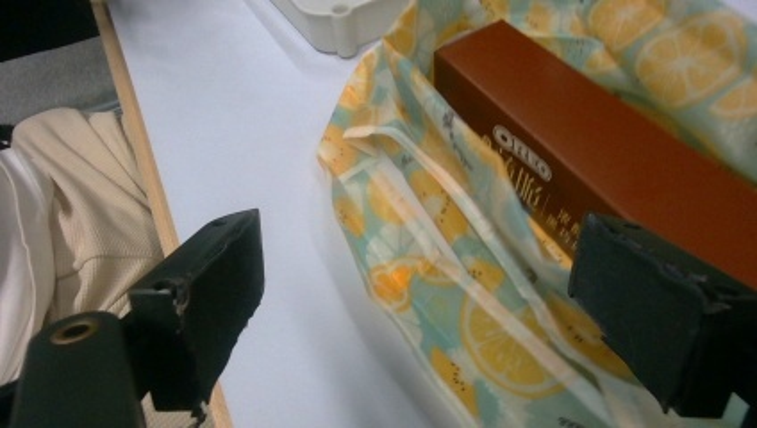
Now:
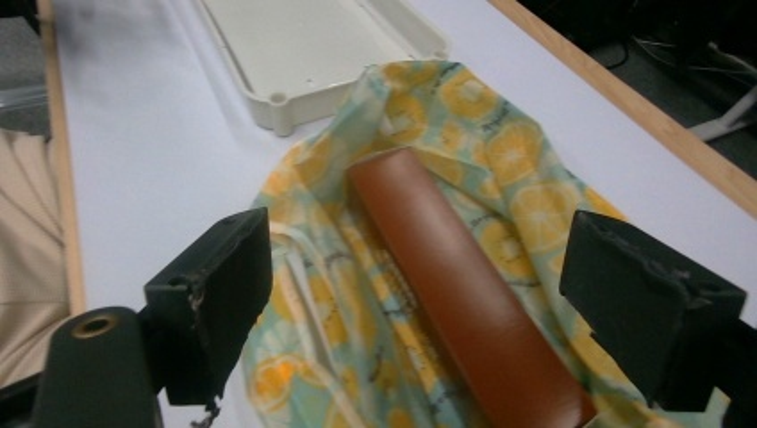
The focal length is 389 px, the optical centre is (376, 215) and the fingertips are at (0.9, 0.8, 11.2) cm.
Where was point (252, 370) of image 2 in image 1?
[367, 272]
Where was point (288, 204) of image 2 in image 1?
[372, 107]
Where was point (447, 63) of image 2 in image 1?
out of view
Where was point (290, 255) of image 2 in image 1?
[380, 164]
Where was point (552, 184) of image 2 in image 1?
[697, 20]
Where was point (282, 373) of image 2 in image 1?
[398, 279]
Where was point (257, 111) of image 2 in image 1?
[319, 31]
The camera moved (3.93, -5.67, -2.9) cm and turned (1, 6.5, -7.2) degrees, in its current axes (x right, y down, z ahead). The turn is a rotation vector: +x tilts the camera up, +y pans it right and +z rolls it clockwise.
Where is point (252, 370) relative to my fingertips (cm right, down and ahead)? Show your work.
In image 1: (367, 272)
Lens distortion: small
With the camera's turn undone = (367, 272) rotated by (-1, -6.5, 7.2) degrees = (315, 275)
Disparity in y = 275 - 370 = -95 px
Pixels from centre = 275 - 215 = 60 px
Depth = (focal length · move down - pixels from centre · move ahead) / disparity = (389 · (-5.67) - 60 · (-2.9)) / (-95) = (-2205.63 - (-174)) / (-95) = -2031.63 / (-95) = 21.4 cm
Right of the camera = (x - centre x) · depth / focal length = (252 - 376) · 21.4 / 389 = -6.8 cm
Down from the camera = (y - centre y) · depth / focal length = (370 - 215) · 21.4 / 389 = 8.5 cm
From the fingertips = (right, down, depth) - fingertips = (-6.8, 8.5, 21.4) - (0.9, 0.8, 11.2) = (-7.7, 7.7, 10.2) cm
Is that point where the fingertips would close? no
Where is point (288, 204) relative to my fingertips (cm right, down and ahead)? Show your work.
In image 1: (372, 107)
Lens distortion: small
With the camera's turn undone = (372, 107) rotated by (-1, -6.5, 7.2) degrees = (341, 111)
Disparity in y = 111 - 204 = -93 px
Pixels from centre = 111 - 215 = -104 px
Depth = (focal length · move down - pixels from centre · move ahead) / disparity = (389 · (-5.67) - (-104) · (-2.9)) / (-93) = (-2205.63 - 301.6) / (-93) = -2507.23 / (-93) = 27.0 cm
Right of the camera = (x - centre x) · depth / focal length = (288 - 376) · 27.0 / 389 = -6.1 cm
Down from the camera = (y - centre y) · depth / focal length = (204 - 215) · 27.0 / 389 = -0.8 cm
From the fingertips = (right, down, depth) - fingertips = (-6.1, -0.8, 27.0) - (0.9, 0.8, 11.2) = (-7.0, -1.6, 15.8) cm
Is that point where the fingertips would close? no
